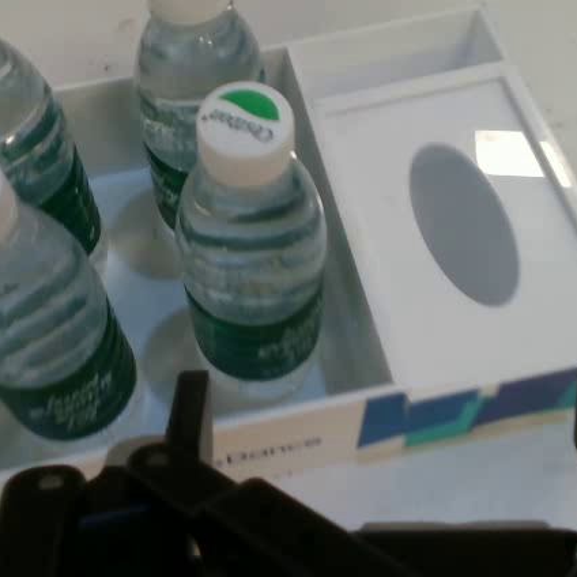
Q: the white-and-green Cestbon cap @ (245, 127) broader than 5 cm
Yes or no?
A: No
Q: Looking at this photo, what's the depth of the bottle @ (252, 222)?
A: It's 28.6 cm away.
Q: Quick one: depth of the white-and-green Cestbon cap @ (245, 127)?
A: It's 26.2 cm away.
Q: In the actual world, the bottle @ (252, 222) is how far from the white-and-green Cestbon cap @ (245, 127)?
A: I get 3.8 cm.
